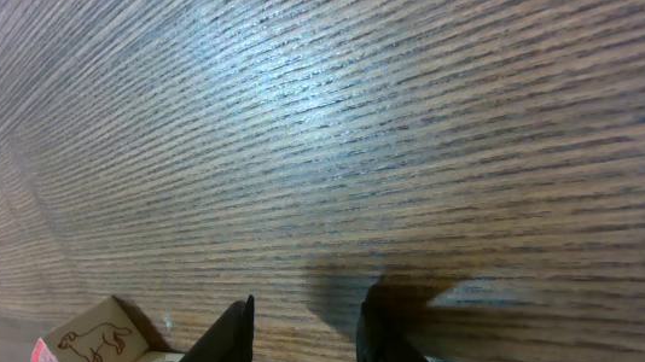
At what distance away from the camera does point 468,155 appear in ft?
0.236

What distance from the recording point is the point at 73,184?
0.150 meters

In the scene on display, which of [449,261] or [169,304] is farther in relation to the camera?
[169,304]

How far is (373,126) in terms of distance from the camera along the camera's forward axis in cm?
7.9

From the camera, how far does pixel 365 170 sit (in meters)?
0.084

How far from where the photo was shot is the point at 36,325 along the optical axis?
232 millimetres

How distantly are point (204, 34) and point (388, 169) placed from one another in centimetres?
5.5

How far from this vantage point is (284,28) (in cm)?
8.2

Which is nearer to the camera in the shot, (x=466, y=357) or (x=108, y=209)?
(x=466, y=357)

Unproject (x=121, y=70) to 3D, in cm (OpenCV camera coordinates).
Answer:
(-6.0, -3.3, 11.3)

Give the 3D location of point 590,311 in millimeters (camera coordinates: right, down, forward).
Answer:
(47, 23, 71)

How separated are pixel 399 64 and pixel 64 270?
18.9 cm

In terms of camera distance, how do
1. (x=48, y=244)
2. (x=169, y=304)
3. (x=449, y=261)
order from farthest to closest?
1. (x=48, y=244)
2. (x=169, y=304)
3. (x=449, y=261)

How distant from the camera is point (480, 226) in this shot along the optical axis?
0.075 meters

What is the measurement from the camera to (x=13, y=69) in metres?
0.145

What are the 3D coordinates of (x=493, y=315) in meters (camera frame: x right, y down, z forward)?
(0.034, 0.027, 0.080)

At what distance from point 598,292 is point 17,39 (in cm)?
18.7

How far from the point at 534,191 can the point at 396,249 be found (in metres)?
0.030

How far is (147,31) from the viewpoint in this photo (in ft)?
0.334

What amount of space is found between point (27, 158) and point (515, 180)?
0.619 ft

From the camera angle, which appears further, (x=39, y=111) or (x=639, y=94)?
(x=39, y=111)

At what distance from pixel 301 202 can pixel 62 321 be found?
0.628ft

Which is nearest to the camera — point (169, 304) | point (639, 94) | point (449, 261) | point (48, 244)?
point (639, 94)
